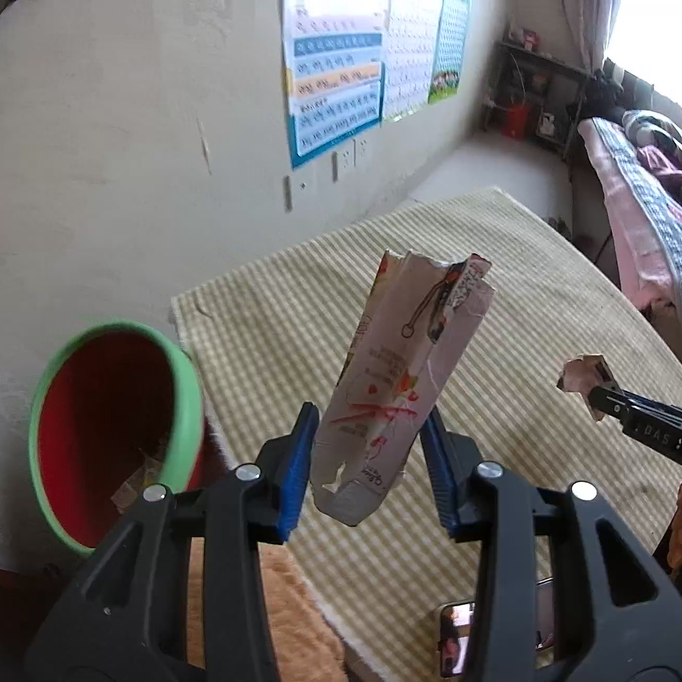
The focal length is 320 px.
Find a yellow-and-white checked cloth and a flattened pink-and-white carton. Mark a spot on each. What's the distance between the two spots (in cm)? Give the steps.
Yellow-and-white checked cloth: at (530, 341), depth ≈ 31.9 cm
Flattened pink-and-white carton: at (399, 383), depth ≈ 10.0 cm
Offset in the image plane ≈ 16.4 cm
Depth offset = 31.9 − 10.0 = 21.9 cm
Straight-line distance = √(offset in the image plane² + depth offset²) = √(16.4² + 21.9²) = 27.4 cm
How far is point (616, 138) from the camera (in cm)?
95.5
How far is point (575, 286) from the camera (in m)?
0.38
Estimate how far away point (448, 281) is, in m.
0.10
